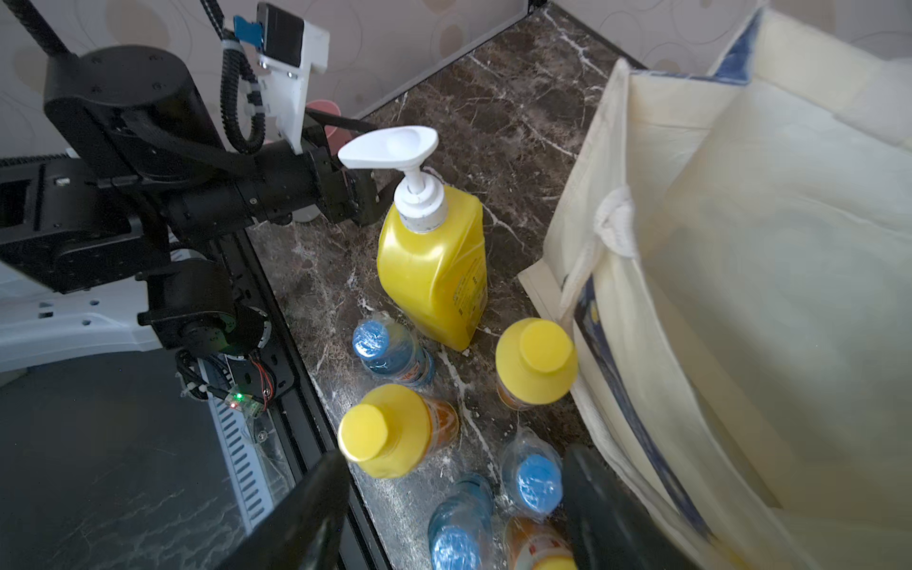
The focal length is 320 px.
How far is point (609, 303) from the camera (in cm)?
18.2
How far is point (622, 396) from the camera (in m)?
0.201
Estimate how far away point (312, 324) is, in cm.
45.5
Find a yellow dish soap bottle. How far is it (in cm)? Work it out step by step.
Pixel: (432, 268)
Endpoints: (378, 254), (482, 219)
Apparent span = √((482 - 378)² + (254 - 219)²) = 110 px
True span ≈ 8.4 cm
Depth = focal length × true span / apparent span = 320 × 8.4 / 110 = 24.4 cm
